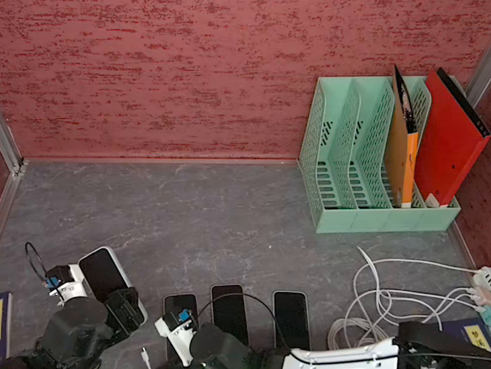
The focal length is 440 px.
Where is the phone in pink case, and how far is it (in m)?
(227, 309), 0.922 m
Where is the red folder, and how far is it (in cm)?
(441, 166), 95.0 cm
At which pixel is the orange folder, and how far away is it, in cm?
(404, 158), 91.6 cm
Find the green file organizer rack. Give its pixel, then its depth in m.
(352, 178), 1.186 m
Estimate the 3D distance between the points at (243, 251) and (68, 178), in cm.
52.1
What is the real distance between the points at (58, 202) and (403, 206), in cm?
85.7
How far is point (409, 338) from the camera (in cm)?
48.5
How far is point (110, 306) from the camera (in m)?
0.650
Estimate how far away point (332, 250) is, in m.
1.056
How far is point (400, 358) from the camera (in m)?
0.488
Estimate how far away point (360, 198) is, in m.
1.155
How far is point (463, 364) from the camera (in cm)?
48.8
